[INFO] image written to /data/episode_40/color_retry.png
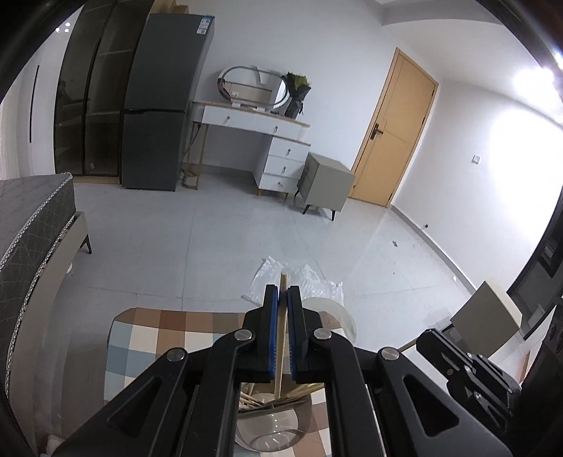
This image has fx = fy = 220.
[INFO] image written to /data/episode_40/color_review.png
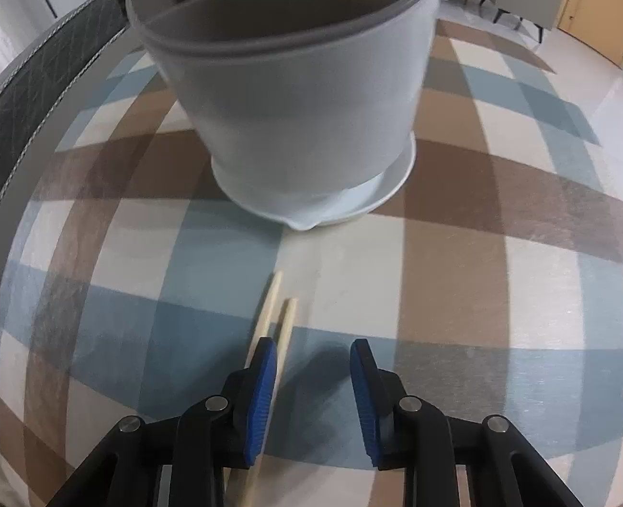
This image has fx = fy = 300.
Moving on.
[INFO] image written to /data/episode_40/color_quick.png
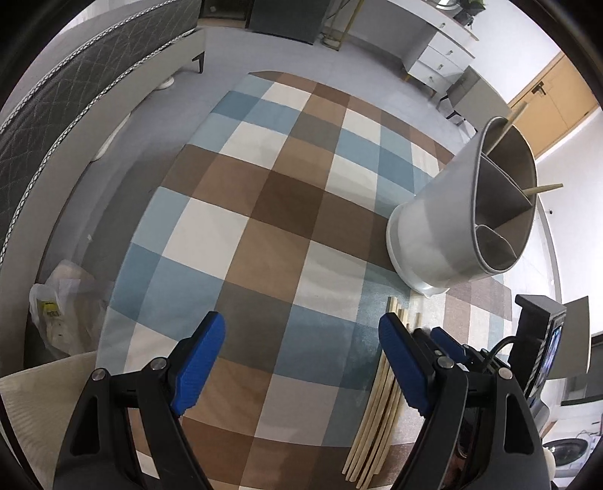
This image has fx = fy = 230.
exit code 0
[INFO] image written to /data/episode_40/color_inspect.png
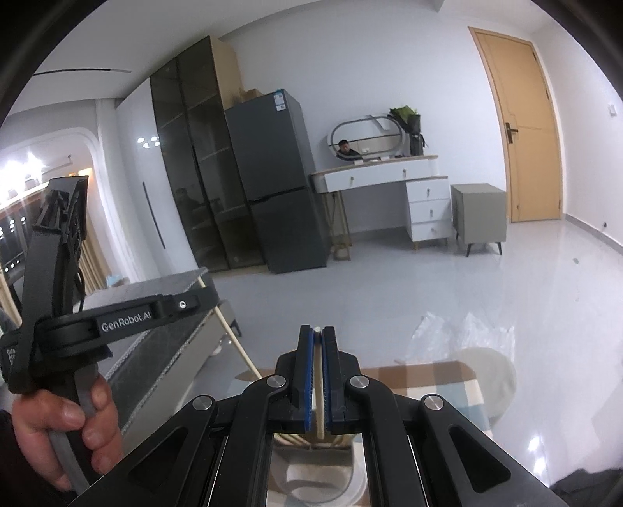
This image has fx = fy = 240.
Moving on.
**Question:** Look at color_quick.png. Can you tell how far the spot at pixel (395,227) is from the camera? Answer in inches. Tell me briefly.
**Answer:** Looks like 8.8 inches.

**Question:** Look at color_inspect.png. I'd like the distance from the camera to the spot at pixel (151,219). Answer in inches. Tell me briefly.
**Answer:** Maybe 81.5 inches.

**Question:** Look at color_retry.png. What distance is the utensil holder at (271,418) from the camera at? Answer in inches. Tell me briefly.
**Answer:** Roughly 9.5 inches from the viewpoint.

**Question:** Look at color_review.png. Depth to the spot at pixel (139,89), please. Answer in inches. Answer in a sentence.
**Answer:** The camera is 9.4 inches from the spot at pixel (139,89).

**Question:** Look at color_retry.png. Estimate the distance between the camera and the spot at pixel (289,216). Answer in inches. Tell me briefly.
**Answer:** Roughly 69.4 inches.

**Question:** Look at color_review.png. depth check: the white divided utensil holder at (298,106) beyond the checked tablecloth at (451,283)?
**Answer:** Nope

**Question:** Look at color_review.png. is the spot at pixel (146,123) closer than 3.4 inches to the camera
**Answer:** Nope

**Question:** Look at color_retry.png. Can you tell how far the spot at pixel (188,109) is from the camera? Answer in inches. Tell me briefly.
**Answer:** Looks like 48.7 inches.

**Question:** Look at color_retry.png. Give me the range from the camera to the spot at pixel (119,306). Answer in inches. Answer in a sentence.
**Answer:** Its depth is about 27.4 inches.

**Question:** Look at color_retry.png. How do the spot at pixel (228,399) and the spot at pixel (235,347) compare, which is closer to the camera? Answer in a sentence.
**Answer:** The spot at pixel (228,399) is the nearer one.

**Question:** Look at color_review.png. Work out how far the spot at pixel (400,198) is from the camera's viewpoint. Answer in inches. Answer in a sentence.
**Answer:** It's about 6.2 inches away.

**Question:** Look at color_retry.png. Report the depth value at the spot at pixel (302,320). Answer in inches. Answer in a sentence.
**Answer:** The depth is 3.4 inches.

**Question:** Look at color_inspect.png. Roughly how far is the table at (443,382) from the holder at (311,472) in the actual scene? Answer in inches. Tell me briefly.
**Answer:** ~12.7 inches

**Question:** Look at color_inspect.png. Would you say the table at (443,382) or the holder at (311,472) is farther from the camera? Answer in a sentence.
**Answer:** The more distant is the table.

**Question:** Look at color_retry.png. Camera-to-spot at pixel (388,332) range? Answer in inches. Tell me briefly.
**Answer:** Depth: 40.2 inches.

